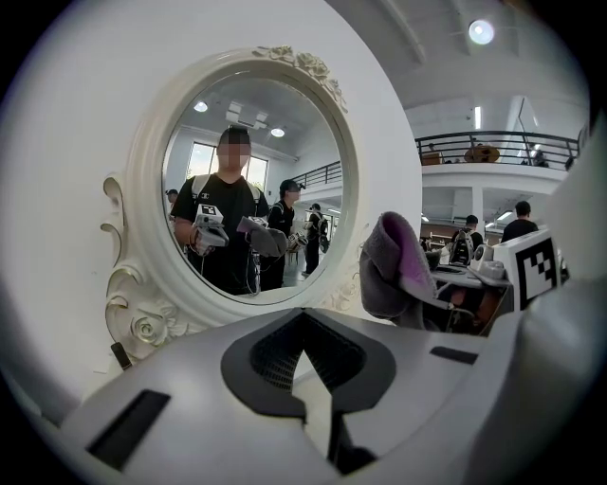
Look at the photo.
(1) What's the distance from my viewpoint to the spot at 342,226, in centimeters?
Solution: 42.3 centimeters
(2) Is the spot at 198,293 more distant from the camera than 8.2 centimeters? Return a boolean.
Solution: true
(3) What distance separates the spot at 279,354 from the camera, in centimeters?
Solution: 7.5 centimeters
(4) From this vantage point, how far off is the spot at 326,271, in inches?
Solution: 15.2 inches
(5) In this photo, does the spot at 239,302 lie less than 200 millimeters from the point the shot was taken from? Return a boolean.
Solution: false
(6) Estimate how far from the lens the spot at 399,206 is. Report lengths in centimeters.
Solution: 67.8 centimeters
